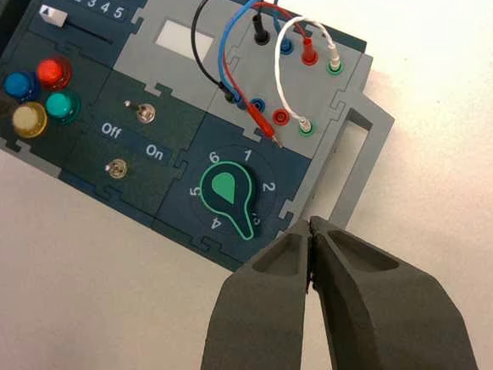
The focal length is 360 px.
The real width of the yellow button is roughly 3.0 cm.
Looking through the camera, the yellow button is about 32.2 cm away.
